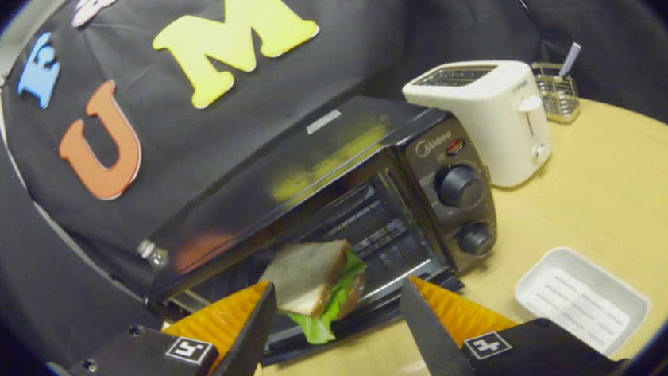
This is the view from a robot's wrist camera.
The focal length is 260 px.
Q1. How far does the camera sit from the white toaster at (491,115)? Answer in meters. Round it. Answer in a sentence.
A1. The white toaster at (491,115) has a depth from the camera of 0.23 m.

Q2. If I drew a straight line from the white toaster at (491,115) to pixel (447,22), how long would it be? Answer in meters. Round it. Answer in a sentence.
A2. The 3D distance between the white toaster at (491,115) and pixel (447,22) comes to 0.47 m.

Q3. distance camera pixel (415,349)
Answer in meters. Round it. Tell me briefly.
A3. The camera's distance to pixel (415,349) comes out to 0.19 m.

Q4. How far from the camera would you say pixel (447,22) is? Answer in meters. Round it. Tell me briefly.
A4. Pixel (447,22) lies at roughly 0.47 m from the camera.

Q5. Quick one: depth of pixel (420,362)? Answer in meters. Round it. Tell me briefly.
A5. The camera's distance to pixel (420,362) comes out to 0.17 m.

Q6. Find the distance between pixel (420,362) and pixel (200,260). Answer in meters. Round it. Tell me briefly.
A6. The distance separating pixel (420,362) and pixel (200,260) is roughly 0.22 m.

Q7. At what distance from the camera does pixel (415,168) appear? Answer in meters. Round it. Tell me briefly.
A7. Along the camera's viewing axis, pixel (415,168) is 0.16 m out.

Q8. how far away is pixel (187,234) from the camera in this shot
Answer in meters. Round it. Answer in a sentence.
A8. Relative to the camera, pixel (187,234) sits at a depth of 0.26 m.

